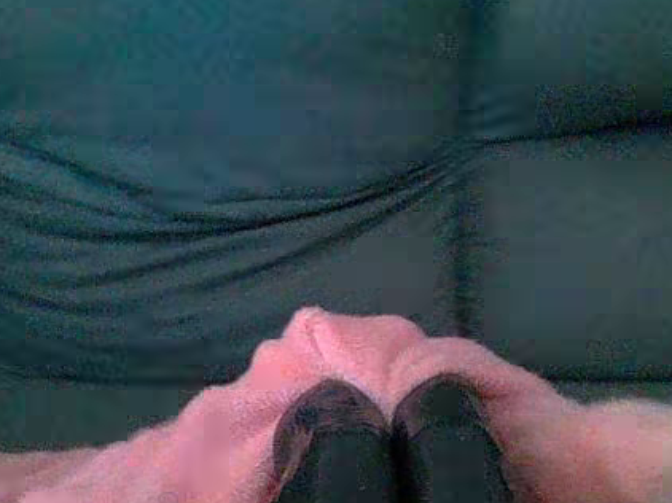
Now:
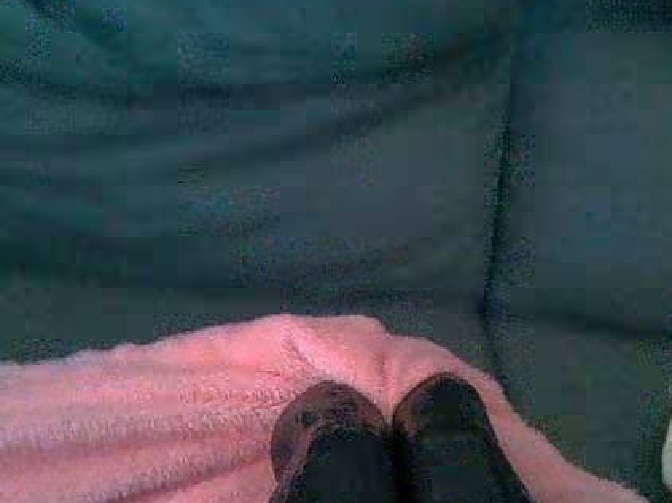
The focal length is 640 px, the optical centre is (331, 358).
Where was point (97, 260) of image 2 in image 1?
[135, 366]
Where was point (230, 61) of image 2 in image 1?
[232, 202]
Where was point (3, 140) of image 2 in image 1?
[58, 278]
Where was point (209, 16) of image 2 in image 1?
[214, 171]
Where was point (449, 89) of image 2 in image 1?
[407, 206]
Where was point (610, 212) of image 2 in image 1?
[552, 288]
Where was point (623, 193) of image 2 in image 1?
[559, 272]
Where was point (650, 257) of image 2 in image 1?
[590, 321]
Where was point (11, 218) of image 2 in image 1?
[65, 338]
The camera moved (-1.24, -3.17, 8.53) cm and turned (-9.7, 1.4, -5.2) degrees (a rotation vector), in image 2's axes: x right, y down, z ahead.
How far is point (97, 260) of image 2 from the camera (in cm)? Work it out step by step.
Match in image 1: (135, 366)
Lens distortion: small
Corrected for the turn = (135, 366) rotated by (9.7, -1.4, 5.2) degrees = (120, 238)
Shift in x = 120 - 97 = 23 px
Pixels from centre = 120 - 331 = -211 px
Depth = (focal length × move right - pixels from centre × move ahead) / shift = (640 × (-1.24) - (-211) × 8.53) / 23 = (-793.6 - (-1799.83)) / 23 = 1006.23 / 23 = 43.7 cm
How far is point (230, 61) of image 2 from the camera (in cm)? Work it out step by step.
Match in image 1: (232, 202)
Lens distortion: small
Corrected for the turn = (232, 202) rotated by (9.7, -1.4, 5.2) degrees = (230, 70)
Shift in y = 70 - 61 = 9 px, too small to triangulate
Depth by eye ≈ 40.1 cm
